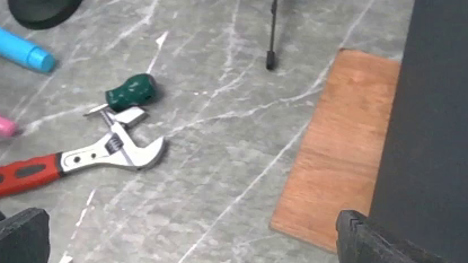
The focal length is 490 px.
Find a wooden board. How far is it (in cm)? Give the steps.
Pixel: (330, 183)
Edge pixels: (309, 242), (380, 57)
Size in pixels = sqrt((380 - 309)^2 + (242 - 57)^2) = 198 px
Real size: about 21.8 cm
Distance = focal length * real size / size in pixels = 490 * 21.8 / 198 = 53.9 cm
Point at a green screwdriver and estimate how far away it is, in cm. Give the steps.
Pixel: (138, 93)
Edge pixels: (106, 101), (155, 84)
Size in pixels = sqrt((155 - 106)^2 + (101 - 84)^2) = 52 px
Real size: about 6.2 cm
Distance = focal length * real size / size in pixels = 490 * 6.2 / 52 = 58.4 cm
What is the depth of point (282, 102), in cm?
55.6
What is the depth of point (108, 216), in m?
0.549
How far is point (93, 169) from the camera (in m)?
0.573
